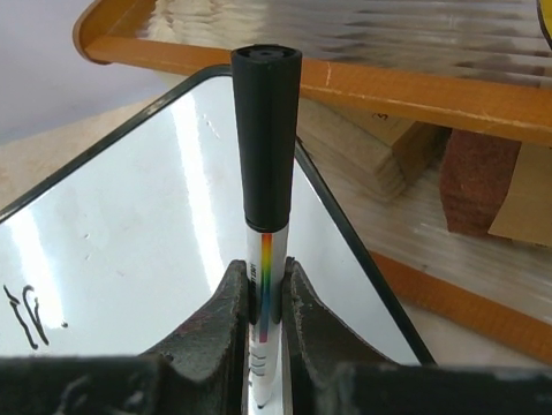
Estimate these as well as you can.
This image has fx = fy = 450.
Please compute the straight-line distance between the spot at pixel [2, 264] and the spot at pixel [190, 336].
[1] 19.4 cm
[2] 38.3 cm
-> 1
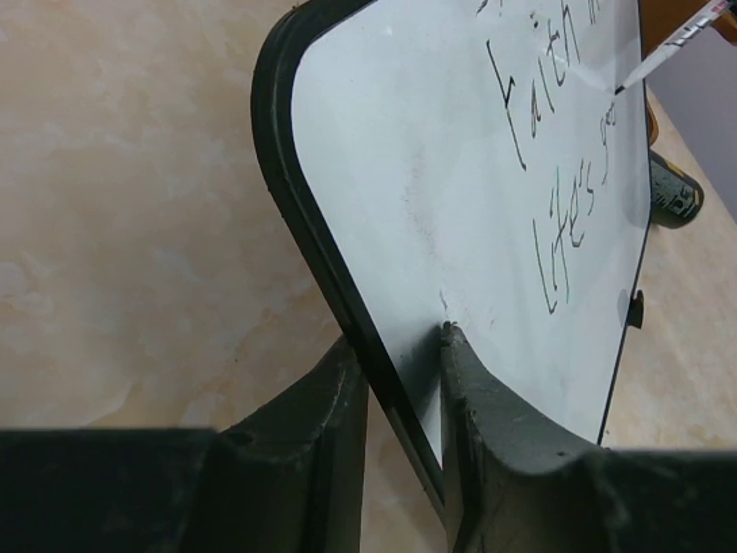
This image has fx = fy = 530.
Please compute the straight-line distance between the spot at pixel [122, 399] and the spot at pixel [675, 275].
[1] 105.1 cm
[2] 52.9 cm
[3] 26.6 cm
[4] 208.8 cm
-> 2
